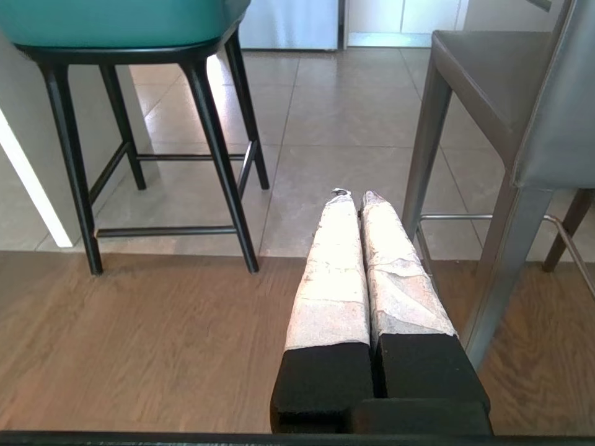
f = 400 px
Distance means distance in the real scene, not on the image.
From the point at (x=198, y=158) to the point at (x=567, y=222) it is 40 inches.
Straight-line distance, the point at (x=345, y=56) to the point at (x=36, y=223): 71 inches.
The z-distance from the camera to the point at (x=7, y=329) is 37 inches.
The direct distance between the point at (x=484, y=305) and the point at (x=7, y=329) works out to 39 inches.
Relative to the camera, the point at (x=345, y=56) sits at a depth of 92 inches.
